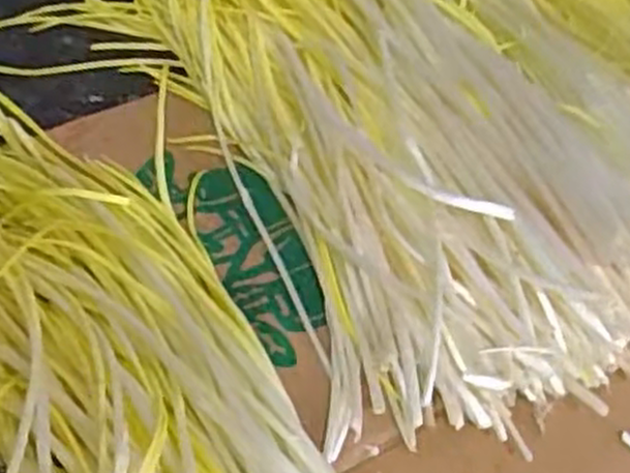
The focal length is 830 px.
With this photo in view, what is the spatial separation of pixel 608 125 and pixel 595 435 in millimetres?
167

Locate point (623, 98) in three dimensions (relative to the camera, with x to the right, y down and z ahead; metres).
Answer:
(0.172, -0.076, 0.459)

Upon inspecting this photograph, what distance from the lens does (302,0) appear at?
55.4 cm

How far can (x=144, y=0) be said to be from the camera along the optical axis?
625 millimetres

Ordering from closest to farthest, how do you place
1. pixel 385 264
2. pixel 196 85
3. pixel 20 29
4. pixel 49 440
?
1. pixel 49 440
2. pixel 385 264
3. pixel 196 85
4. pixel 20 29

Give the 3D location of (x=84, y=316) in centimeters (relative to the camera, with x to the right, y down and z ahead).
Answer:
(-11.8, 4.2, 43.4)

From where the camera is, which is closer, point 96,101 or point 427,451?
point 427,451

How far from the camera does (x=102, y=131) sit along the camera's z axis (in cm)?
55.1

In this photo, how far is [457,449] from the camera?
40.8cm

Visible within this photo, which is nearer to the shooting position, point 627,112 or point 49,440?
point 49,440

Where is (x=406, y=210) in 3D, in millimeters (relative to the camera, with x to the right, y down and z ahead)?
(47, -13, 427)

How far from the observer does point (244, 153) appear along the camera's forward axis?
0.51 meters

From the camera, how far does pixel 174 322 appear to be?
0.43 m

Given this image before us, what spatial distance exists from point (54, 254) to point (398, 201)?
7.33 inches

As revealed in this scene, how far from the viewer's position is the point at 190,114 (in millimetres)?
545

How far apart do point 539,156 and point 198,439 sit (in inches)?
8.97

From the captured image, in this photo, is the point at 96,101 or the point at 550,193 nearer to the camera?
the point at 550,193

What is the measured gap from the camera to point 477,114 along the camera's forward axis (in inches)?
18.25

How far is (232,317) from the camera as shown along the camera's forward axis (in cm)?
43.0

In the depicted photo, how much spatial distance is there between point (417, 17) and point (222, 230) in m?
0.17

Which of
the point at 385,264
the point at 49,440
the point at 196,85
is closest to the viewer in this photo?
the point at 49,440

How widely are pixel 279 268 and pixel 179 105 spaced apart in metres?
0.14

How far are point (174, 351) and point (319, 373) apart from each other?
77 millimetres
